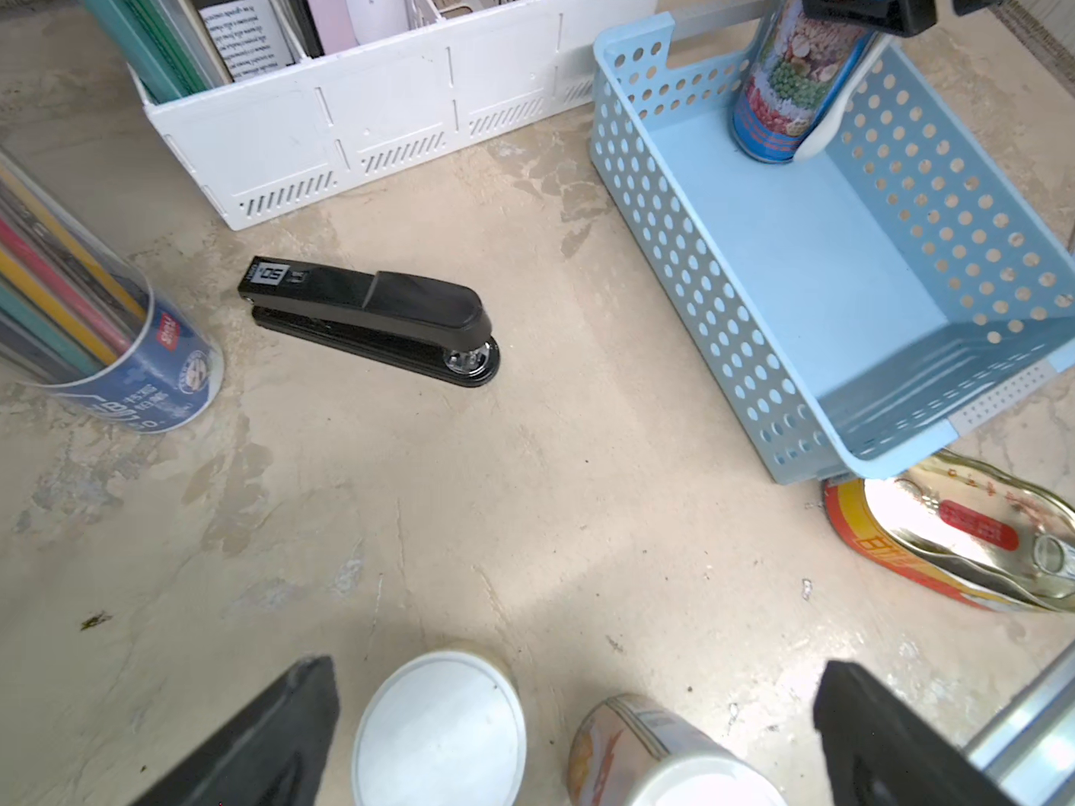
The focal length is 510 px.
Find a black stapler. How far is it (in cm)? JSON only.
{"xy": [416, 323], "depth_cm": 27.3}
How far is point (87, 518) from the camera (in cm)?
27.2
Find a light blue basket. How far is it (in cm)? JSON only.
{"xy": [882, 301], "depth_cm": 38.5}
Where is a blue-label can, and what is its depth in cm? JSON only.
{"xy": [151, 393], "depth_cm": 25.6}
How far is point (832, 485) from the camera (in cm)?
31.6
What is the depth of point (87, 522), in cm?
27.1
